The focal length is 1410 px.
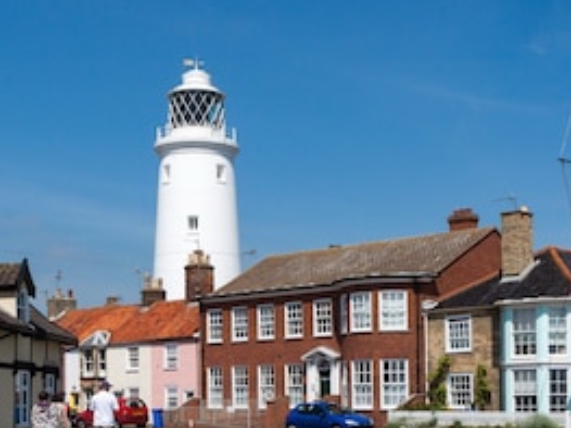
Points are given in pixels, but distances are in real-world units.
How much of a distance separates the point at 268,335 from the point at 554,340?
16.6 m

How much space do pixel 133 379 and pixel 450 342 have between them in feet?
82.6

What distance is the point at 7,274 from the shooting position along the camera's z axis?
37.7 metres

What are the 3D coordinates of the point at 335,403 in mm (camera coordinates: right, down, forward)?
(2135, 8162, 61967)

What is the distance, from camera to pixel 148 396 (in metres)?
78.7

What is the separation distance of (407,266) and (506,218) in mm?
5296

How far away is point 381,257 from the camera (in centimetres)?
6535

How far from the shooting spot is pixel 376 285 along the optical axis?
2447 inches

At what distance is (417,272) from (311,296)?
660 centimetres

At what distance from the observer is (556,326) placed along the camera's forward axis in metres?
55.9

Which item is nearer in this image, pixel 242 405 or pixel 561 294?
pixel 561 294

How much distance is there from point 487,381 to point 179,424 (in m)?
17.0

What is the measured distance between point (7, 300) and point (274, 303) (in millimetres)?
31112

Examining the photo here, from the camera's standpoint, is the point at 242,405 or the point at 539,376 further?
the point at 242,405

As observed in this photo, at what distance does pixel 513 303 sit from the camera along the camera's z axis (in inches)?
2244

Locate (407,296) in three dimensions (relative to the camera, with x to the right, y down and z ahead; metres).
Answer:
(5.20, 3.53, 61.42)

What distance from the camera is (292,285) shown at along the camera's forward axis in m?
67.0

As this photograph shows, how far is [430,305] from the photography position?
61.3m

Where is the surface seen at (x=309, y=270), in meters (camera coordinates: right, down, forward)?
(1.13, 2.69, 67.94)

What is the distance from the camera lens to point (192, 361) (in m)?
76.1
